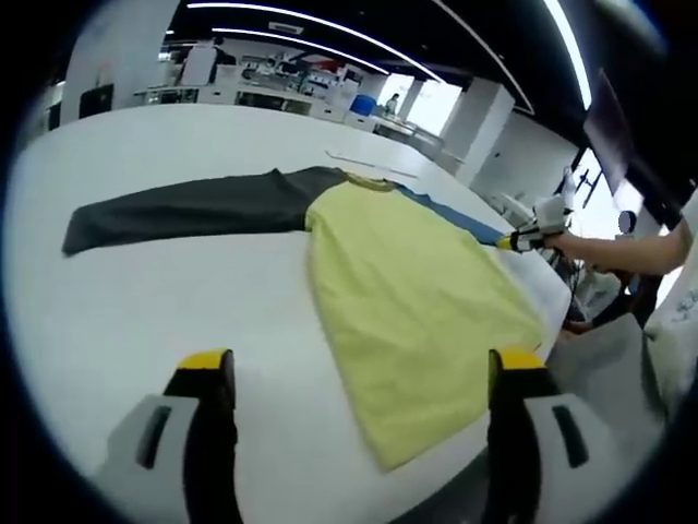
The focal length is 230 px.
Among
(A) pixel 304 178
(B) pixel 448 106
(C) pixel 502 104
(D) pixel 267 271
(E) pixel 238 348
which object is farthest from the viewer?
(B) pixel 448 106

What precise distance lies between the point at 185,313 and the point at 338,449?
0.139 m

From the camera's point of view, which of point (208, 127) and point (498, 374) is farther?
point (208, 127)

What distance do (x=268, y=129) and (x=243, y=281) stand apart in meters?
0.566

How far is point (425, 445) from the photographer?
117 millimetres

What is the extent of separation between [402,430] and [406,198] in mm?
414

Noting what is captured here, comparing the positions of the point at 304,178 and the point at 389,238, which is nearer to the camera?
the point at 389,238

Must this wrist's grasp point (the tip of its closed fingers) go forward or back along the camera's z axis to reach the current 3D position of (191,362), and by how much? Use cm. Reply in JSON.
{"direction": "back", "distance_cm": 5.0}

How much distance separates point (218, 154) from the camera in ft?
1.094

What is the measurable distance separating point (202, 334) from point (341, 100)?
2.711 meters

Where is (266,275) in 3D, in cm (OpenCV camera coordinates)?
(-8.0, 1.7, 18.8)

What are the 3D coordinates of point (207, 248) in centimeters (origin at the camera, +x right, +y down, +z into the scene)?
(-14.1, -0.7, 18.1)

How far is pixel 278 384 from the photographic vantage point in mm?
124

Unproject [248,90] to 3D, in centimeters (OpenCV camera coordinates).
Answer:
(-113.2, -168.9, 168.7)

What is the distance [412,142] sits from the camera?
105.44 inches

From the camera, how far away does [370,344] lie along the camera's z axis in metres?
0.172

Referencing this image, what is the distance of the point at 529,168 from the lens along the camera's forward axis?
12.126 ft

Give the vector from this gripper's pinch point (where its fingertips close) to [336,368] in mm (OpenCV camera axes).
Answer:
(-14, 29, 25)

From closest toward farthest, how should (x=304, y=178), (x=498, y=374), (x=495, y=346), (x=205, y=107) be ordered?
(x=498, y=374)
(x=495, y=346)
(x=304, y=178)
(x=205, y=107)

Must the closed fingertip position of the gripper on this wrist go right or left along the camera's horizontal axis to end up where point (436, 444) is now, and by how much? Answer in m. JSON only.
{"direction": "right", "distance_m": 0.060}

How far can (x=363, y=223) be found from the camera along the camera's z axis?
1.010ft

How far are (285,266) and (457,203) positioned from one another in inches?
23.47

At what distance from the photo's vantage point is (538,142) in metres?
3.396

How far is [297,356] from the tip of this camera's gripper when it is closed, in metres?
0.049

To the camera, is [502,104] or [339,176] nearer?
[339,176]

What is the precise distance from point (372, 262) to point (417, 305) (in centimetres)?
6.6

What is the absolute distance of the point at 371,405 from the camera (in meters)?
0.134
